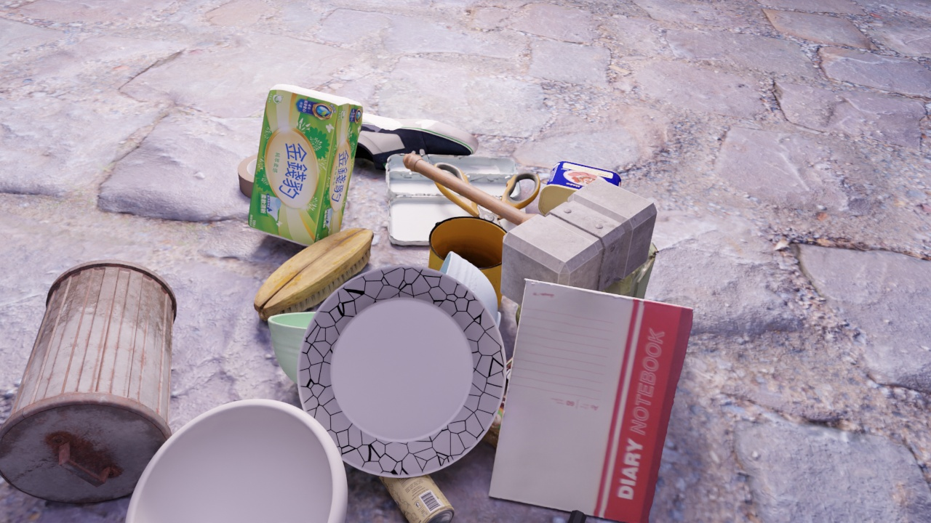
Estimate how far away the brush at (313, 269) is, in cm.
82.8
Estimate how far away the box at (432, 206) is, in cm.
98.8
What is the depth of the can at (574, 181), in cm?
102.2
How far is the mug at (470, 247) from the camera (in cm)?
82.3
